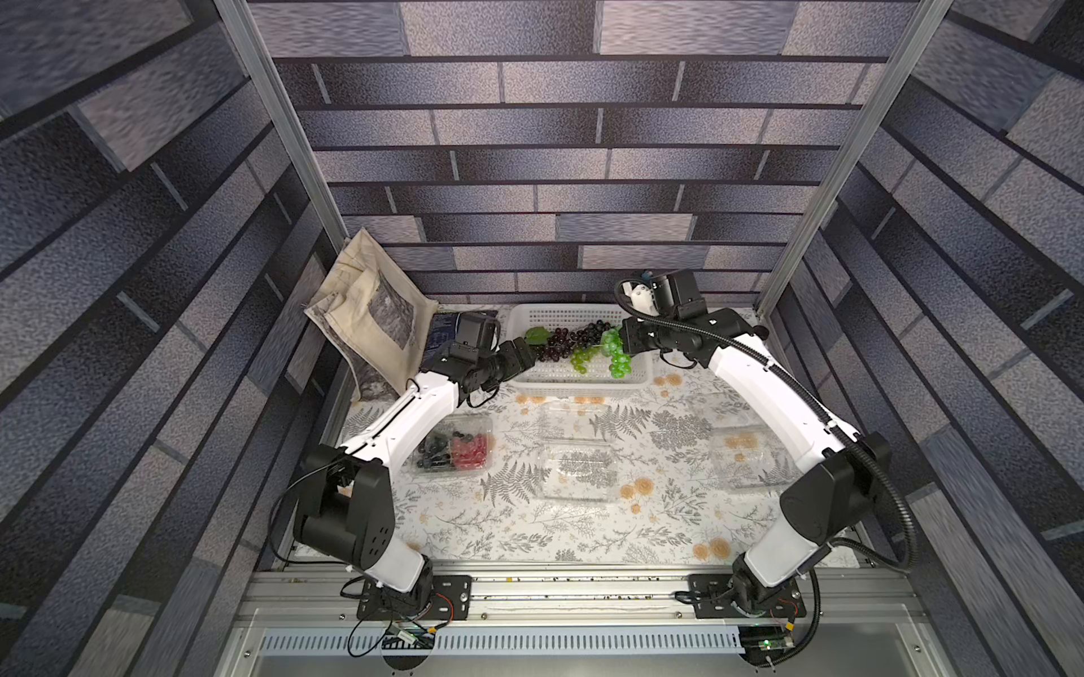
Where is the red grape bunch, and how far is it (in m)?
(471, 454), 0.867 m
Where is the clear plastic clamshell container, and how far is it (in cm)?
(457, 443), 88.8 cm
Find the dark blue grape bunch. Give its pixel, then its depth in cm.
(435, 449), 87.9 cm
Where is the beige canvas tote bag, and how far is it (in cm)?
(372, 317), 94.6 cm
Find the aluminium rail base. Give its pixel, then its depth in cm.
(642, 621), 74.9 cm
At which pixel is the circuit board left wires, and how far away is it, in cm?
(419, 632), 72.9 cm
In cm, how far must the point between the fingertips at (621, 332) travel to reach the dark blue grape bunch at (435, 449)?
46.8
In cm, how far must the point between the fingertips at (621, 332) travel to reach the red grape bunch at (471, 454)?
40.6
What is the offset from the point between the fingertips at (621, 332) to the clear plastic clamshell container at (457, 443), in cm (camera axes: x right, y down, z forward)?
-34.6, 24.0, 5.1
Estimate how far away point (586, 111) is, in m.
0.865
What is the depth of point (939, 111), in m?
0.705
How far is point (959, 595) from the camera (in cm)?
67.8
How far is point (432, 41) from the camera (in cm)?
76.2
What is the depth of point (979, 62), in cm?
63.7
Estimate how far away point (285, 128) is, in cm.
84.1
